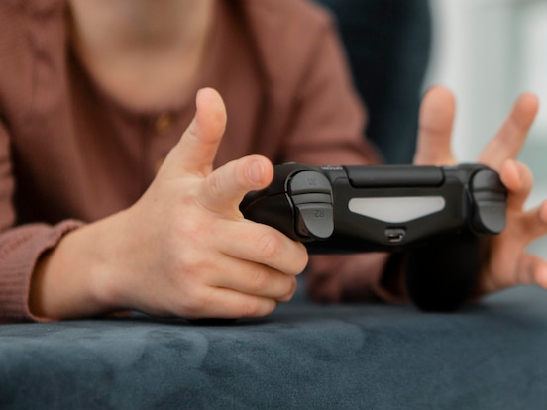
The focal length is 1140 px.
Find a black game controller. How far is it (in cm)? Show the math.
Pixel: (390, 217)
Edge pixels: (246, 195), (497, 233)
Span in pixels = sqrt((497 - 246)^2 + (233 - 195)^2) = 254 px
Actual span ≈ 14.2 cm
Distance = focal length * actual span / span in pixels = 1140 * 14.2 / 254 = 63.7 cm
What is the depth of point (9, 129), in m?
0.826
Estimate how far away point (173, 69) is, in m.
0.928
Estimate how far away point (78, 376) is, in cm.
51.1
